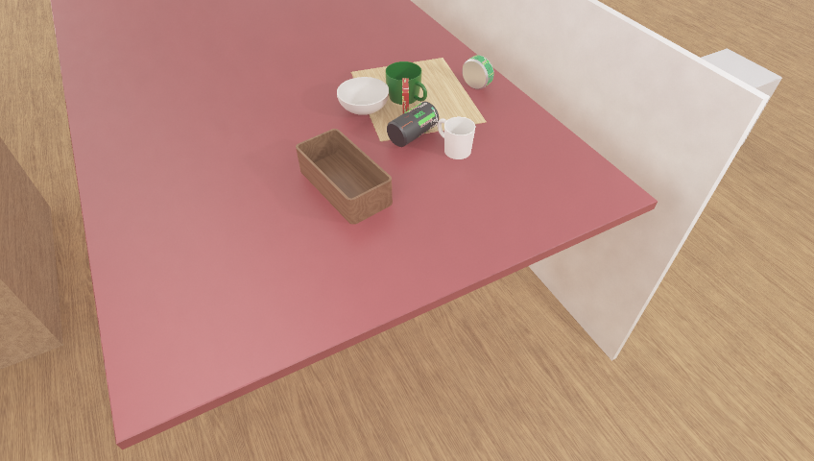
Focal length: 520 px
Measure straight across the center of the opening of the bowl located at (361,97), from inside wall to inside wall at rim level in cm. around 12.4 cm
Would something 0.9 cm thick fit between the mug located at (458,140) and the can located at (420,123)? yes
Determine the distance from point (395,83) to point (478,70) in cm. around 23.0 cm
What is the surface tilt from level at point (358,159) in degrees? around 90°
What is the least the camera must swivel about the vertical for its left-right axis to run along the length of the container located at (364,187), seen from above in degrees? around 53°
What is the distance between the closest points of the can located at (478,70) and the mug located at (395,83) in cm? around 12.5 cm
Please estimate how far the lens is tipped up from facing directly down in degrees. around 43°
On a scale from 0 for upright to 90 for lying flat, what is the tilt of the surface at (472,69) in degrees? around 0°
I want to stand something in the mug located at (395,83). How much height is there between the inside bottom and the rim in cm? around 7.0 cm
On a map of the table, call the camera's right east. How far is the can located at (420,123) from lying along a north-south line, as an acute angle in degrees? around 44°
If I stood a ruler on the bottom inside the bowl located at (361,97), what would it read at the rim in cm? around 4.9 cm
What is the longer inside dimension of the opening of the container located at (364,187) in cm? around 21.3 cm
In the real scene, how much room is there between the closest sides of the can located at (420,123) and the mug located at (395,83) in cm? around 4.5 cm
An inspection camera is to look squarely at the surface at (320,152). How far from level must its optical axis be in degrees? around 0°
